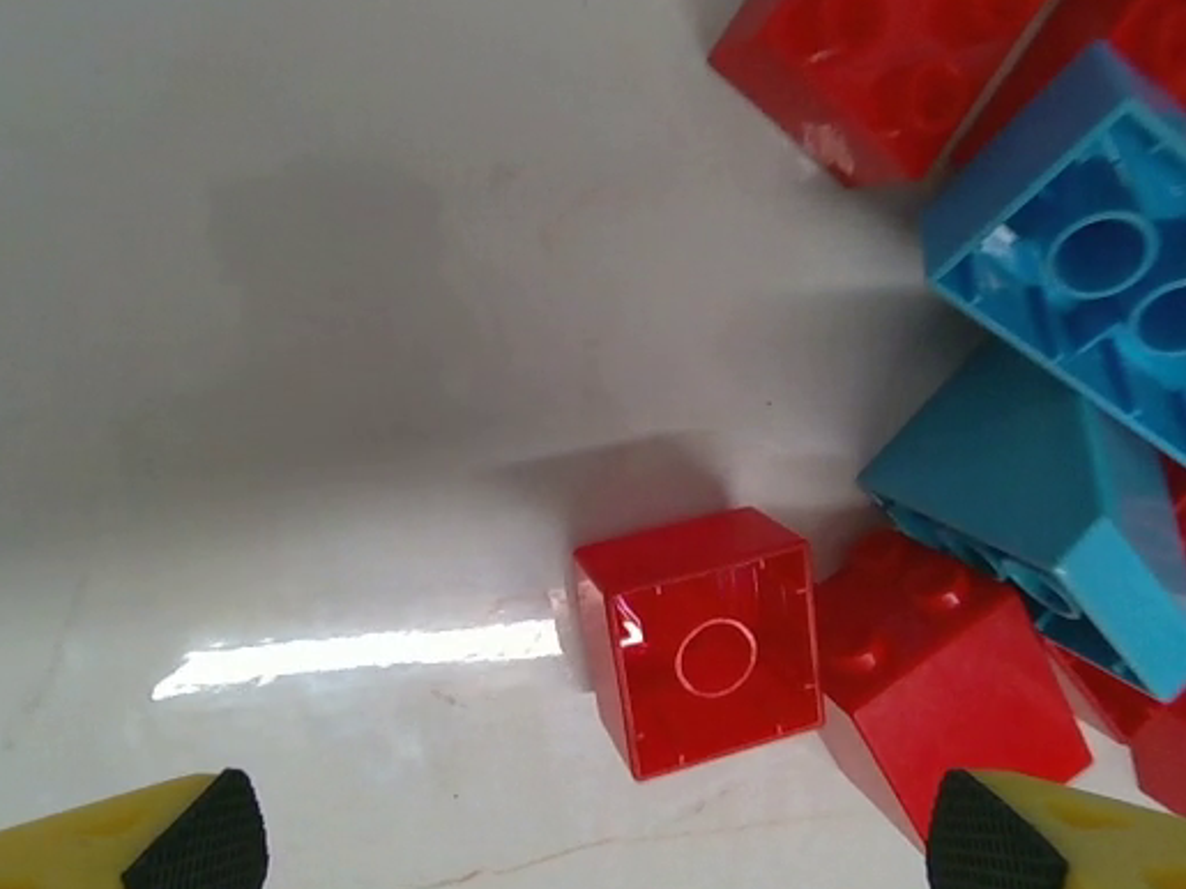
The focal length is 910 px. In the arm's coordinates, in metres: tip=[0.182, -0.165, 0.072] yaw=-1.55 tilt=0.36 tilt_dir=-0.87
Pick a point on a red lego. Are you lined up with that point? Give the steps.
Red lego: pixel (698, 606)
Spot straight below the gripper: (493, 623)
Error right in the image ≈ 0.026 m
Error up in the image ≈ 0.008 m
Image right, in the arm's axes = (cos(yaw), sin(yaw)) = (cos(-1.55), sin(-1.55)) = (0.021, -1.000)
Image up, in the arm's axes = (-sin(yaw), cos(yaw)) = (1.000, 0.021)
Move = error right × image right + error up × image up = 0.026 × (0.021, -1.000) + 0.008 × (1.000, 0.021) = (0.009, -0.026) m
New position = tip + move = (0.182, -0.165) + (0.009, -0.026) = (0.191, -0.191) m
Distance to move = √(0.009² + (-0.026)²) = 0.028 m
Lined up (within 0.02 m)? 0.028 ≥ 0.02, so no
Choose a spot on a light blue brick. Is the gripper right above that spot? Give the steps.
Light blue brick: pixel (1009, 475)
Spot straight below the gripper: (493, 623)
Error right in the image ≈ 0.071 m
Error up in the image ≈ 0.026 m
Image right, in the arm's axes = (cos(yaw), sin(yaw)) = (cos(-1.55), sin(-1.55)) = (0.021, -1.000)
Image up, in the arm's axes = (-sin(yaw), cos(yaw)) = (1.000, 0.021)
Move = error right × image right + error up × image up = 0.071 × (0.021, -1.000) + 0.026 × (1.000, 0.021) = (0.027, -0.070) m
New position = tip + move = (0.182, -0.165) + (0.027, -0.070) = (0.209, -0.235) m
Distance to move = √(0.027² + (-0.070)²) = 0.075 m
Lined up (within 0.02 m)? 0.075 ≥ 0.02, so no
